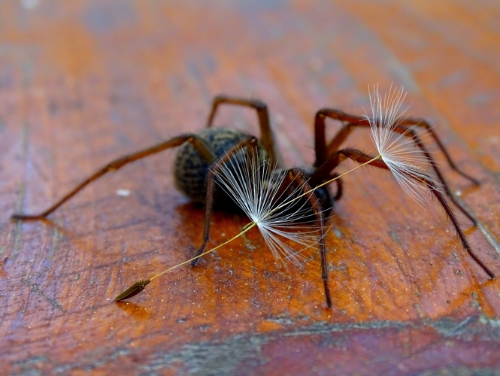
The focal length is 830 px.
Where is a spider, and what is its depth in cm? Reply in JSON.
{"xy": [328, 159], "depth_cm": 7.9}
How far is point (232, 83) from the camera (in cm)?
10.7
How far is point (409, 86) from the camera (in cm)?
10.3
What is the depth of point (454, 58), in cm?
10.7
